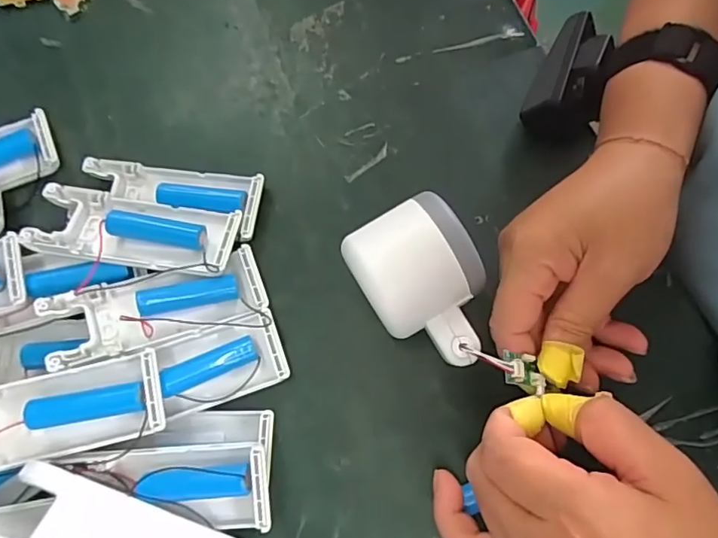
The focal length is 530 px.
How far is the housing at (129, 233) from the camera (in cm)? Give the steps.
Opposite edges: (22, 229), (227, 262)
True size ≈ 11.3 cm
Size in pixels = √((227 − 22)² + (262 − 229)²) = 208 px
Distance = focal length × true size / size in pixels = 530 × 11.3 / 208 = 28.8 cm
